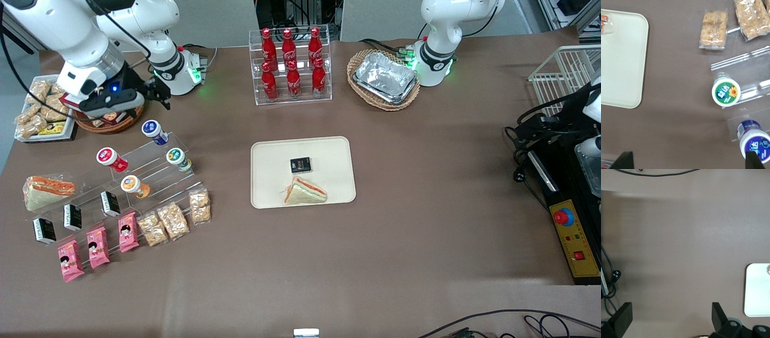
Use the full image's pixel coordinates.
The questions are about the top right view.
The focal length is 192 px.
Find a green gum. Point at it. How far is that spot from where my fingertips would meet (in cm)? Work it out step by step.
Where the fingertips would meet: pixel (691, 153), depth ≈ 15.5 cm
Green gum: pixel (726, 91), depth ≈ 36.4 cm
Forward = object depth - fingertip depth = 36.4 - 15.5 = 20.9 cm
Right of the fingertips ≈ 5.3 cm
Down from the fingertips ≈ -4.5 cm
Straight-line distance = sqrt(forward^2 + right^2 + down^2) = sqrt(20.9^2 + 5.3^2 + (-4.5)^2) = 22.0 cm
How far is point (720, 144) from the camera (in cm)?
55.5
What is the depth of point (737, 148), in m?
0.553
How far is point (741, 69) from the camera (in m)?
0.525
